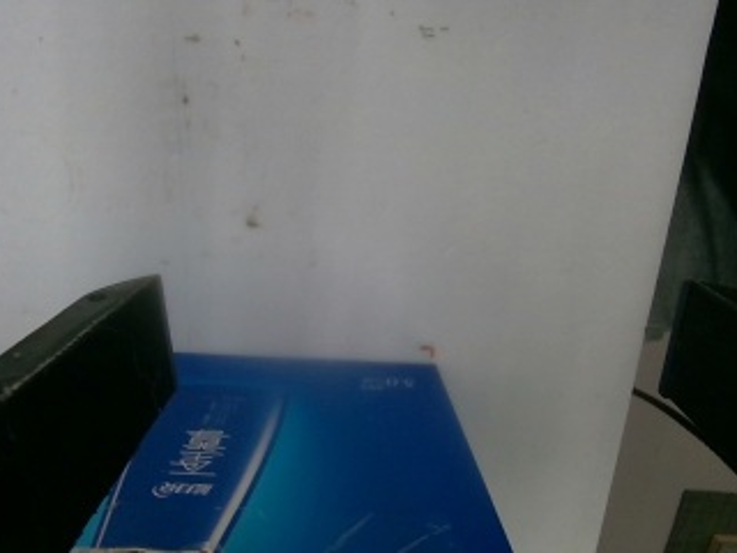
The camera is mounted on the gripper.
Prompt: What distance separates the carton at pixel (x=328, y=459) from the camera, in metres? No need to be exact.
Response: 0.22

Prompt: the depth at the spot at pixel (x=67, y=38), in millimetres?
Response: 263

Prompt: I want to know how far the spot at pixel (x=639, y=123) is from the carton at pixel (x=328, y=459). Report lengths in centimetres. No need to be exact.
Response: 26

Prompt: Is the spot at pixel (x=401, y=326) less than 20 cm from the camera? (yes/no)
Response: no

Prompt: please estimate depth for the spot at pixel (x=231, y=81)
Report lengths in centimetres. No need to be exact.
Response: 27

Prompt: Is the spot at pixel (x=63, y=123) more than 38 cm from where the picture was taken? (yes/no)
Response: no

